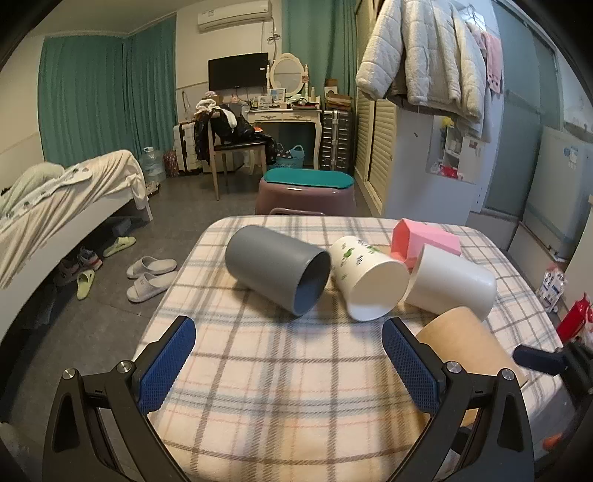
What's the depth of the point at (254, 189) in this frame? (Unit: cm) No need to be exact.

The camera is 199 centimeters from the point at (254, 189).

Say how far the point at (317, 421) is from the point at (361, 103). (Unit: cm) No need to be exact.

Close to 244 centimeters.

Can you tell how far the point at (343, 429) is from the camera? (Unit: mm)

It's 134 millimeters away.

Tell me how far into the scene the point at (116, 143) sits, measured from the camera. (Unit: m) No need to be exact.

Around 2.32 meters.

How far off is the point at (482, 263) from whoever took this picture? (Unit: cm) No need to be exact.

Looks like 29 centimeters.

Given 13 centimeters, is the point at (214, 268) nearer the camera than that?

No.

